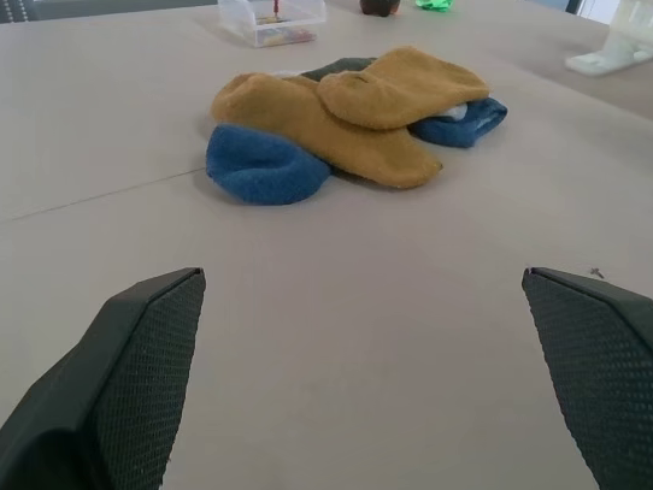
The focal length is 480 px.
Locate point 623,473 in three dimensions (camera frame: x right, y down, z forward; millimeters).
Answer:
(45, 35, 71)

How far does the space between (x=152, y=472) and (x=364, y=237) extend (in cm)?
21.4

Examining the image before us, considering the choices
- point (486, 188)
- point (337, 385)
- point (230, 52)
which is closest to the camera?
point (337, 385)

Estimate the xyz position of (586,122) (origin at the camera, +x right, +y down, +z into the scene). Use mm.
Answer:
(238, -113, 435)

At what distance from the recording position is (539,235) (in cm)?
29.1

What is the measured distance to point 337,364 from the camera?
205 mm

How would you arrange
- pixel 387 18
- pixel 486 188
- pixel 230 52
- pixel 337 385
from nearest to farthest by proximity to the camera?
pixel 337 385
pixel 486 188
pixel 230 52
pixel 387 18

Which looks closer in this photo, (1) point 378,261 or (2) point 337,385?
(2) point 337,385

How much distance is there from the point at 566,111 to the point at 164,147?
0.37m

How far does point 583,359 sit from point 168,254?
8.46 inches

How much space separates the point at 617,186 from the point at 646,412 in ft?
1.09

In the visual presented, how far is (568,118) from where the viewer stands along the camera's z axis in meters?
0.44

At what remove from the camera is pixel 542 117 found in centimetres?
43.6

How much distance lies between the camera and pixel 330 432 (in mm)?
180

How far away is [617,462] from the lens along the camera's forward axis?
0.07 meters

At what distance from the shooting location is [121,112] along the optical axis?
38.1cm

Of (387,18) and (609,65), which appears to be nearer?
(609,65)

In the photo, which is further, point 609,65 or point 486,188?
point 609,65

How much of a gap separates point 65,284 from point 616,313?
0.23 meters

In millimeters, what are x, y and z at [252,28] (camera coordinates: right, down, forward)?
(-82, -240, 521)

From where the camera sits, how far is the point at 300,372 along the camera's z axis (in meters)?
0.20

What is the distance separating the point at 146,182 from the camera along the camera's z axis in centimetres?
30.5

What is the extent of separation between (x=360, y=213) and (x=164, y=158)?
14.5 cm
